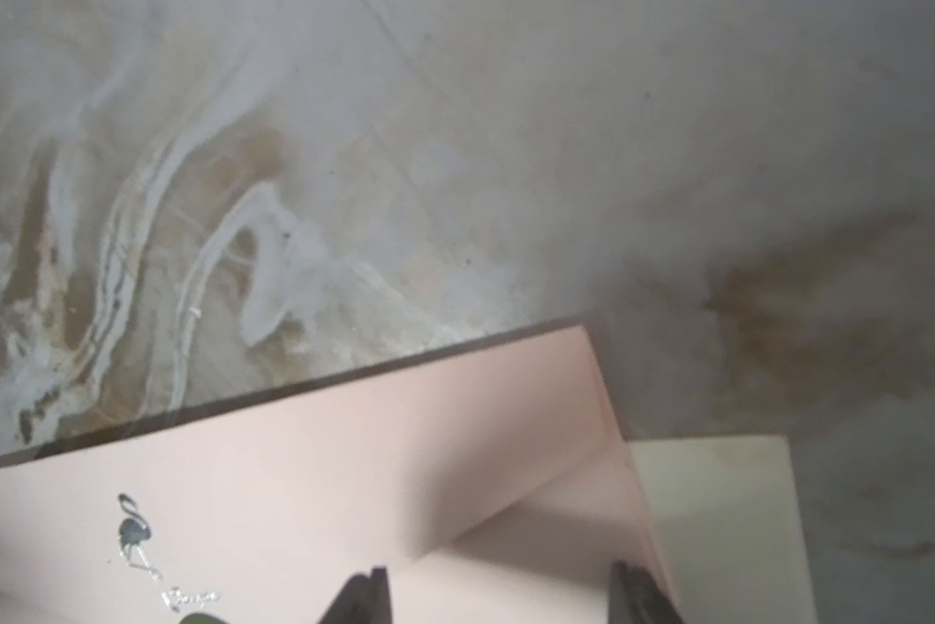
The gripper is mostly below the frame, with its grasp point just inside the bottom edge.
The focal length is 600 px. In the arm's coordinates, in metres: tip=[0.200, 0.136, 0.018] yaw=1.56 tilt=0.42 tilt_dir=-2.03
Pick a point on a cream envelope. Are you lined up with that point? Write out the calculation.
Cream envelope: pixel (462, 460)
Going straight down, the gripper lands at: (518, 569)
Error right in the picture ≈ -0.010 m
Error up in the picture ≈ 0.018 m
Picture right, in the arm's axes = (cos(yaw), sin(yaw)) = (cos(1.56), sin(1.56)) = (0.011, 1.000)
Picture up, in the arm's axes = (-sin(yaw), cos(yaw)) = (-1.000, 0.011)
Move = error right · picture right + error up · picture up = -0.010 · (0.011, 1.000) + 0.018 · (-1.000, 0.011) = (-0.018, -0.010) m
Target = tip + move = (0.200, 0.136) + (-0.018, -0.010) = (0.182, 0.126) m
Length of the move = √((-0.018)² + (-0.010)²) = 0.021 m
Lined up (within 0.02 m)? 0.021 ≥ 0.02, so no
